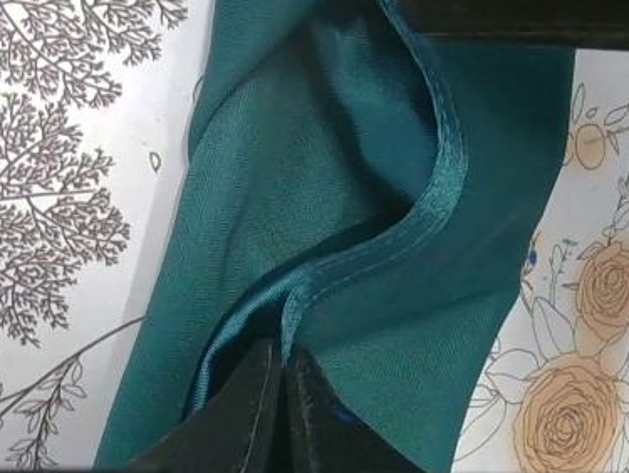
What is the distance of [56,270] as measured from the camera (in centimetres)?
13.4

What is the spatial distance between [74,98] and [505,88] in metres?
0.102

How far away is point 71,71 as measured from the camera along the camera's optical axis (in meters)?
0.134

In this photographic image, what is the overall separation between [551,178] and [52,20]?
0.426 ft

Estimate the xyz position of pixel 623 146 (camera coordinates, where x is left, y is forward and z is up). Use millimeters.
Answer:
(-89, 194, 26)

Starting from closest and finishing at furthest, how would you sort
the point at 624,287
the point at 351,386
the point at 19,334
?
the point at 19,334 → the point at 351,386 → the point at 624,287

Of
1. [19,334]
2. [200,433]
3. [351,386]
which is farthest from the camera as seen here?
[351,386]

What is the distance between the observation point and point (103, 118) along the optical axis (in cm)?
13.7

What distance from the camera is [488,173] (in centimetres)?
16.7

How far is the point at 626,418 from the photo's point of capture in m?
0.200

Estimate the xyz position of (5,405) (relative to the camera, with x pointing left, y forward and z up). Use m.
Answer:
(0.064, 0.131, -0.035)

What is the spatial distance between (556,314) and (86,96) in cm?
13.6

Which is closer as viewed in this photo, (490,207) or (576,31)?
(576,31)

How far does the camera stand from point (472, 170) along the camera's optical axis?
164mm

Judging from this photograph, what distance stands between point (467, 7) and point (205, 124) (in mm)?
59

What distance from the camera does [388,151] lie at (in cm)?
15.3

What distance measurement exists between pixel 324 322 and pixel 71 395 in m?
0.057

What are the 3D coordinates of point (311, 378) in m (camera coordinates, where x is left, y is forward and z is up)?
(0.001, 0.116, -0.025)

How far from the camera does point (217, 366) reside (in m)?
0.138

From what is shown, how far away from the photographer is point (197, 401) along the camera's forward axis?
0.136m

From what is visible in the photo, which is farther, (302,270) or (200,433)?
(302,270)

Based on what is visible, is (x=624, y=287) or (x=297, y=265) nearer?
(x=297, y=265)

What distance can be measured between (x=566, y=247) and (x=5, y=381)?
0.486ft
